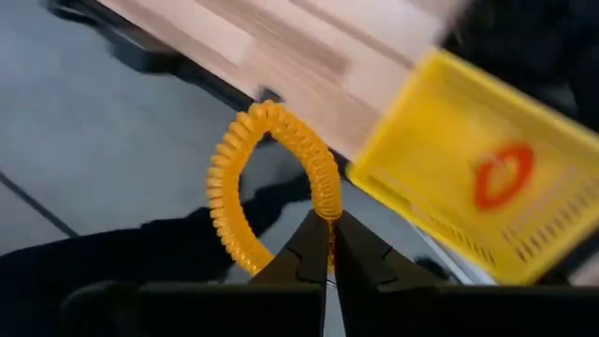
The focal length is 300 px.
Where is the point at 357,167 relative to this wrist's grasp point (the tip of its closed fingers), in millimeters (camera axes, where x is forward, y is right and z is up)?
(132, 36, 21)

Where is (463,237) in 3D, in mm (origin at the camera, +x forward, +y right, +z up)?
(252, 137, -56)

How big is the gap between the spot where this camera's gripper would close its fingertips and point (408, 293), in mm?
61

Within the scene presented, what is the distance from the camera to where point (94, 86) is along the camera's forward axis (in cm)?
145.4

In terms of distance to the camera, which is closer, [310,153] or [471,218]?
[310,153]

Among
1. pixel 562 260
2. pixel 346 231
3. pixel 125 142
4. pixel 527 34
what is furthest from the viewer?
pixel 125 142

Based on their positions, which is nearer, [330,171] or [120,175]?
[330,171]

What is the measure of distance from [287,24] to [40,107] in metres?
1.915

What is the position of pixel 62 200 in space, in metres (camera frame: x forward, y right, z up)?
(1.729, -1.360, -0.178)

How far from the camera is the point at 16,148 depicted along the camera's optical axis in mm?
1754

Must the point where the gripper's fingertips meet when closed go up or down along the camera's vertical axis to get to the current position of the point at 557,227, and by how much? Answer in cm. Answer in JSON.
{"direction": "down", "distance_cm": 2.4}

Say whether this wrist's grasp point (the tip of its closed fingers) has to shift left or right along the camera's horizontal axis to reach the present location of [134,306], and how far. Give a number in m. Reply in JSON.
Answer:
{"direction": "left", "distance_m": 0.029}

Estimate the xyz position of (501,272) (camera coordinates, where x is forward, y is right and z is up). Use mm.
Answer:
(228, 152, -78)

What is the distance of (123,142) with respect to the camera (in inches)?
58.24

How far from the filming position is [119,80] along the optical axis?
54.98 inches

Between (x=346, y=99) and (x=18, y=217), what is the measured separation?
2455mm

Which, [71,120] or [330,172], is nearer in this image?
[330,172]

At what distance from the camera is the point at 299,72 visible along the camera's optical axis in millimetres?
297

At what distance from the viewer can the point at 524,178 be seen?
0.253 m

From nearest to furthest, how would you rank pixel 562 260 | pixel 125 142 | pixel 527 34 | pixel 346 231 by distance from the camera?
pixel 346 231 < pixel 527 34 < pixel 562 260 < pixel 125 142

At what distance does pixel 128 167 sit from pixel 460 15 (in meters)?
1.603

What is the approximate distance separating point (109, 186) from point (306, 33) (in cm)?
165.1

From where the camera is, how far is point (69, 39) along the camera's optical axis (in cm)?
144.1

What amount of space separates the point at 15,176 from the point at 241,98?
7.308ft

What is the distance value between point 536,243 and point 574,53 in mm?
139

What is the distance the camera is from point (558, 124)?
19.4 centimetres

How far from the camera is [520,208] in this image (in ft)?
0.832
